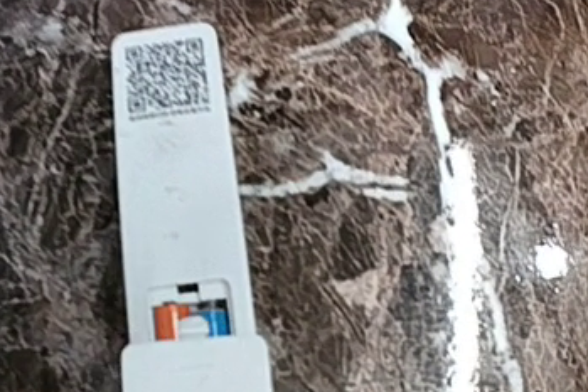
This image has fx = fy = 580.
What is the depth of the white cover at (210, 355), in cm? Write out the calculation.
True size ≈ 2.4 cm
Edges: (120, 362), (268, 351)
Apparent size = sqrt((268 - 120)^2 + (362 - 351)^2) = 148 px
Distance from the camera = focal length * true size / apparent size = 580 * 2.4 / 148 = 9.4 cm
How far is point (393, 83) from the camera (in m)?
0.191
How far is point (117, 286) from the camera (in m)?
0.184
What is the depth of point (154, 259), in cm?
16.3
